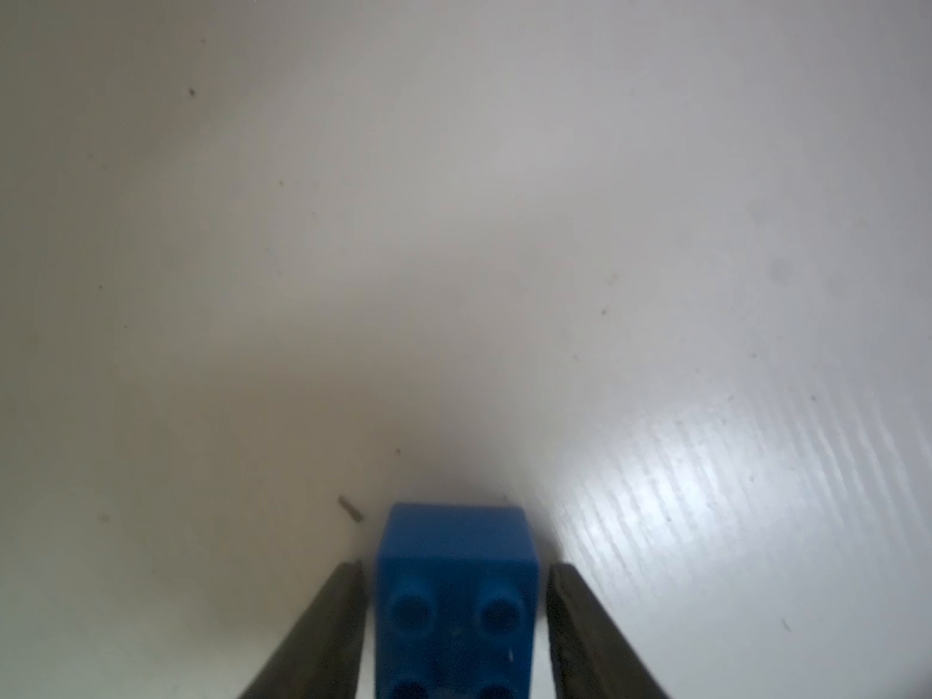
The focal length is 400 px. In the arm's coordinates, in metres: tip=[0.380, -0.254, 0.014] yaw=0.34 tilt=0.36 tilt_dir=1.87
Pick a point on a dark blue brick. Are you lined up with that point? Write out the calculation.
Dark blue brick: pixel (456, 609)
Going straight down, the gripper lands at: (456, 584)
Error right in the image ≈ 0.000 m
Error up in the image ≈ 0.007 m (measured in the arm's xy plane; from this camera angle, the point appears below the landing spot)
Image right, in the arm's axes = (cos(yaw), sin(yaw)) = (cos(0.34), sin(0.34)) = (0.943, 0.333)
Image up, in the arm's axes = (-sin(yaw), cos(yaw)) = (-0.333, 0.943)
Move = error right × image right + error up × image up = 0.000 × (0.943, 0.333) + 0.007 × (-0.333, 0.943) = (-0.002, 0.007) m
Goal = tip + move = (0.380, -0.254) + (-0.002, 0.007) = (0.378, -0.247) m
Distance to move = √((-0.002)² + 0.007²) = 0.007 m
Lined up (within 0.02 m)? 0.007 < 0.02, so yes
